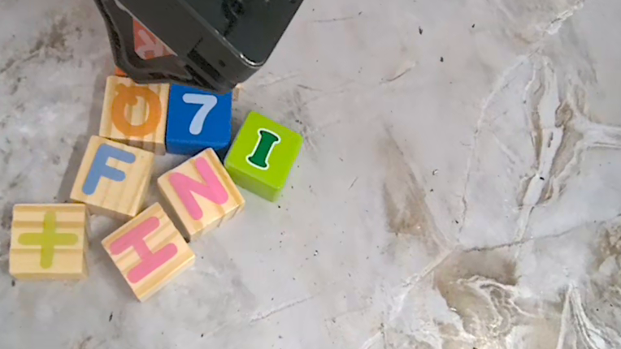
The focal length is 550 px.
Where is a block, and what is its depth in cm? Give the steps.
Position in the image: (151, 252)
Edges: (128, 222), (169, 281)
Apparent size = √((169 - 128)² + (281 - 222)²) = 72 px
True size ≈ 3.0 cm
Distance from the camera = focal length × true size / apparent size = 550 × 3.0 / 72 = 22.9 cm
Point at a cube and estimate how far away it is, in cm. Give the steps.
Position in the image: (265, 147)
Edges: (246, 189), (279, 124)
Apparent size = √((279 - 246)² + (189 - 124)²) = 73 px
True size ≈ 3.2 cm
Distance from the camera = focal length × true size / apparent size = 550 × 3.2 / 73 = 24.1 cm
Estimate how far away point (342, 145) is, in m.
0.282
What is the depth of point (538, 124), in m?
0.305
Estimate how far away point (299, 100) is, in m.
0.286
